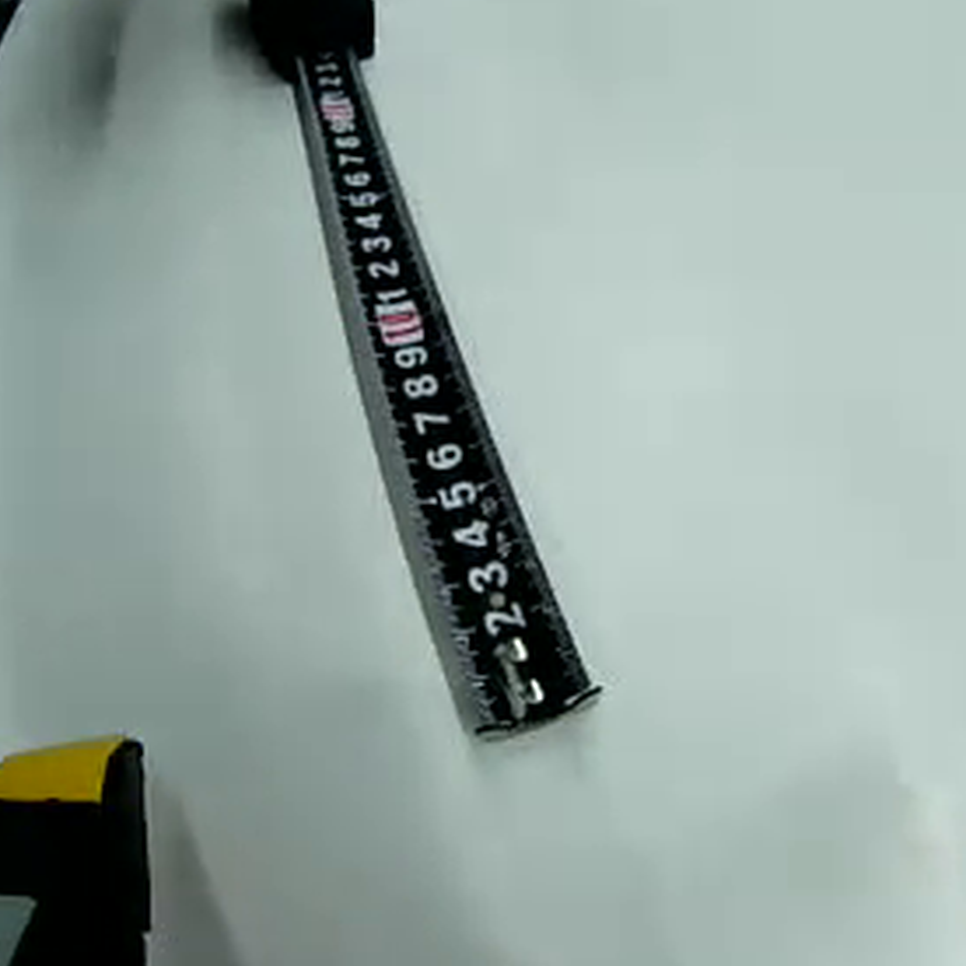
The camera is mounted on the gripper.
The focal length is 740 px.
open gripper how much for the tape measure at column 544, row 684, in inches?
1 inch
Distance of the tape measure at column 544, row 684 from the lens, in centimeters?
15 centimeters
